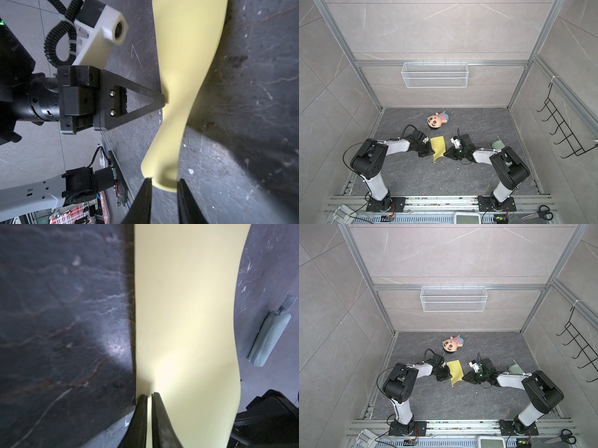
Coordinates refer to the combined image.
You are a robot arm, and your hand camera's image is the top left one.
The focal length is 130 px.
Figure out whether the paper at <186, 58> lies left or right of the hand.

My answer: right.

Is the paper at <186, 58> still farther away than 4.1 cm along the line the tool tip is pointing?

yes

